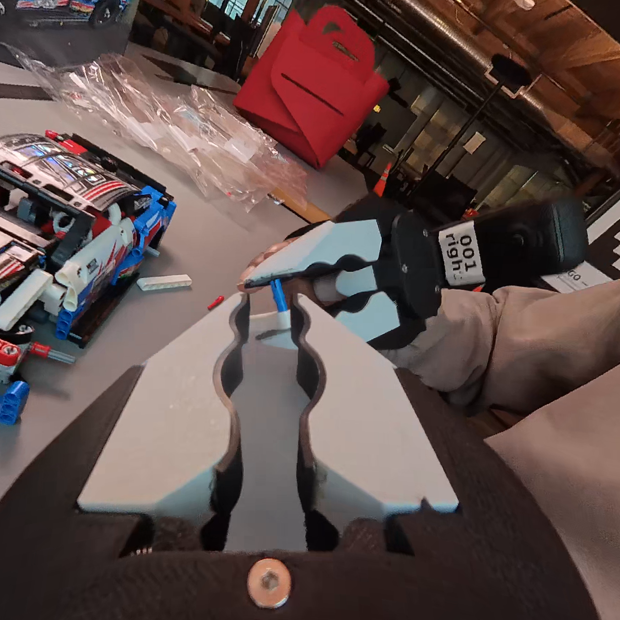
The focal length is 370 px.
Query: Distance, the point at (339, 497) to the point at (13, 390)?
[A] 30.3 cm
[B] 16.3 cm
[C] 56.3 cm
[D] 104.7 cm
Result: B
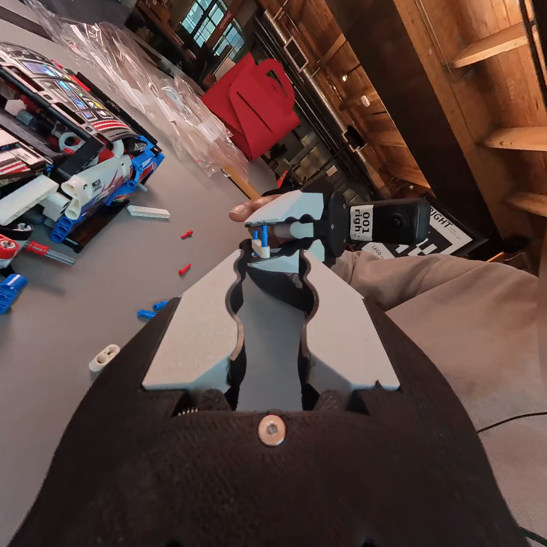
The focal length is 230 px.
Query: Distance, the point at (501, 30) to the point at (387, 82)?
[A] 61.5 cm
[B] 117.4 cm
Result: B
